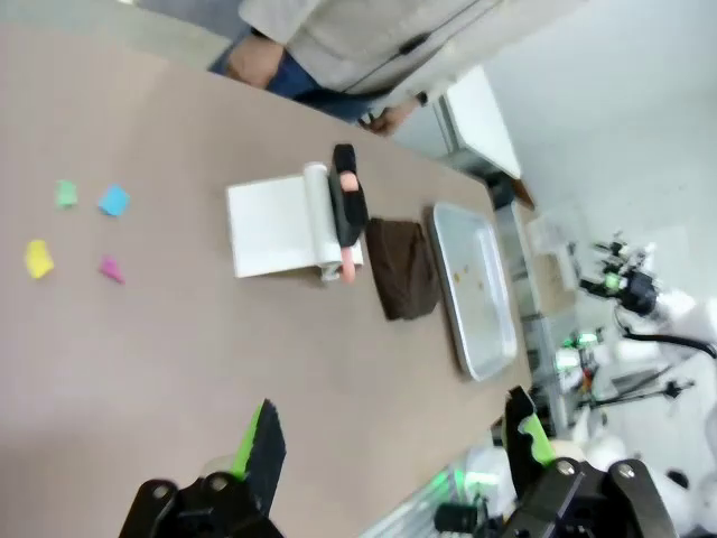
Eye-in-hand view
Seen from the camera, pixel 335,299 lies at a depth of 52 centimetres.
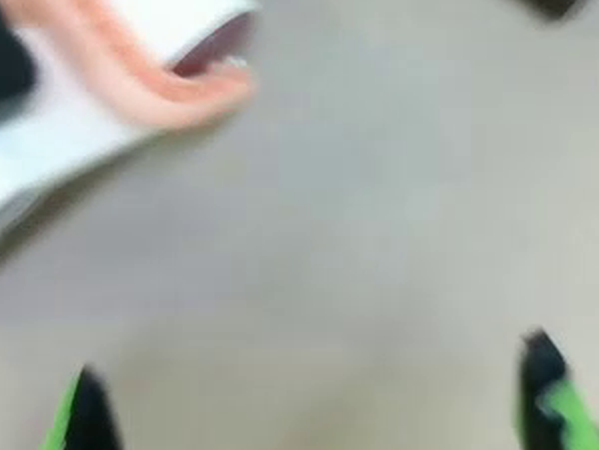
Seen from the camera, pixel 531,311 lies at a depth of 27 centimetres.
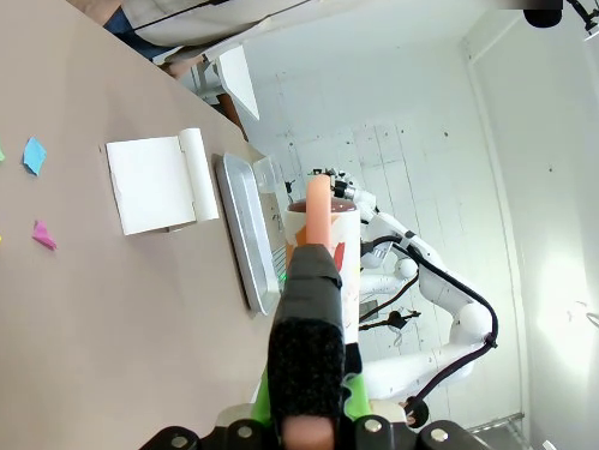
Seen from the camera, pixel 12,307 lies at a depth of 25 centimetres.
